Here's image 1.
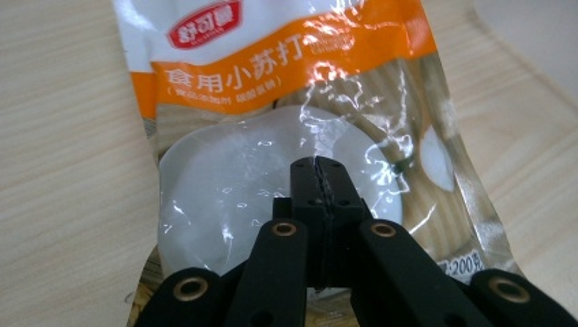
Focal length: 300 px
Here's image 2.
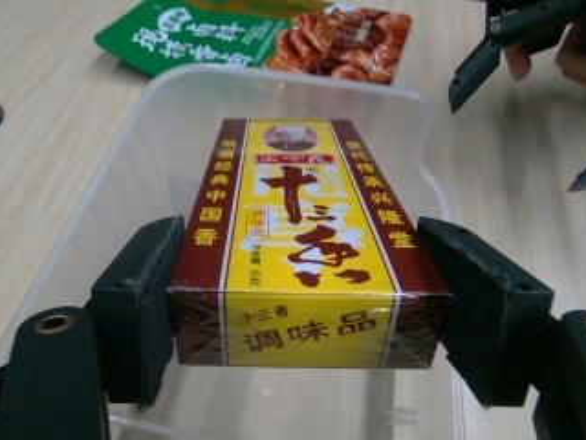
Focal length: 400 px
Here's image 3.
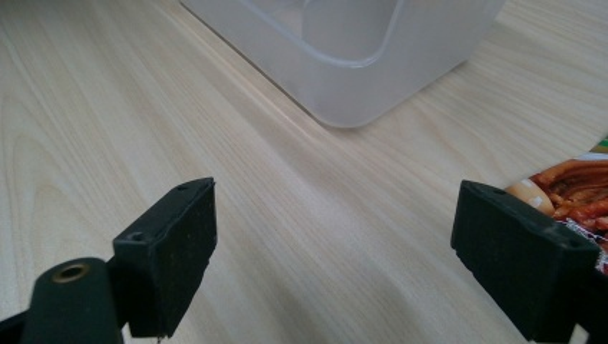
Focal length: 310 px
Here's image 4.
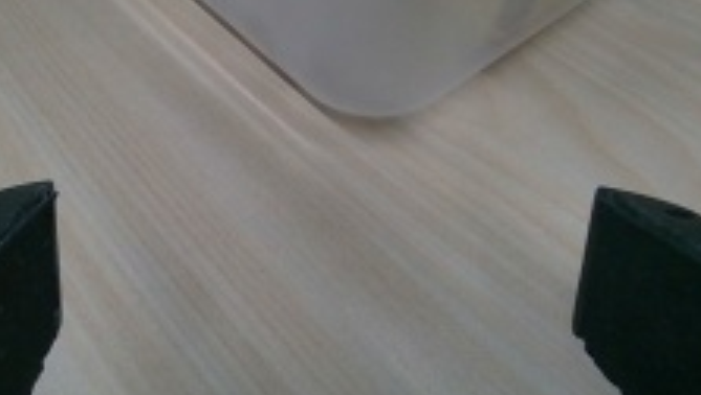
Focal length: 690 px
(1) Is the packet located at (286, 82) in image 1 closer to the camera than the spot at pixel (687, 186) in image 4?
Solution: Yes.
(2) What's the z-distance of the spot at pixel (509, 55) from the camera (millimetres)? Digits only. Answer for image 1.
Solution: 182
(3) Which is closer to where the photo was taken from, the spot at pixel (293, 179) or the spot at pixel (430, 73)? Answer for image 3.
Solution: spot at pixel (293, 179)
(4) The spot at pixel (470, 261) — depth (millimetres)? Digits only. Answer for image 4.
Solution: 157
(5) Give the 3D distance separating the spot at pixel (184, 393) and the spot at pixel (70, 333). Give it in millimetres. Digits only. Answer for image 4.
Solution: 28
